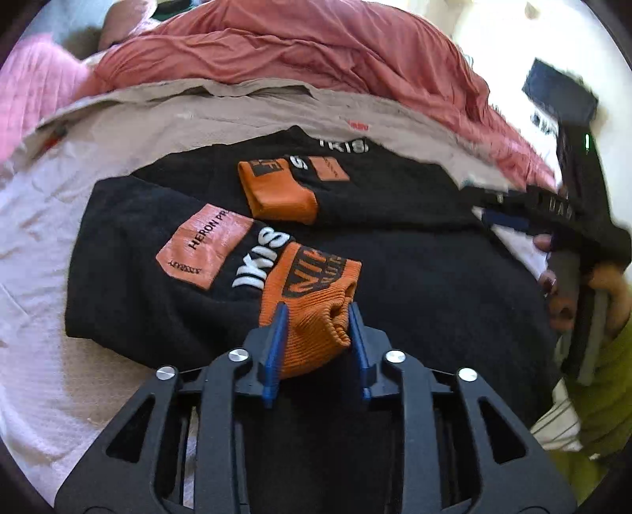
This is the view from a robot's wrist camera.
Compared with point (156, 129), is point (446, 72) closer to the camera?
No
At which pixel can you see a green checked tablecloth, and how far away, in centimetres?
Not in this picture
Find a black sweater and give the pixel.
(395, 253)
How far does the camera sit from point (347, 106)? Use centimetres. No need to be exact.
50
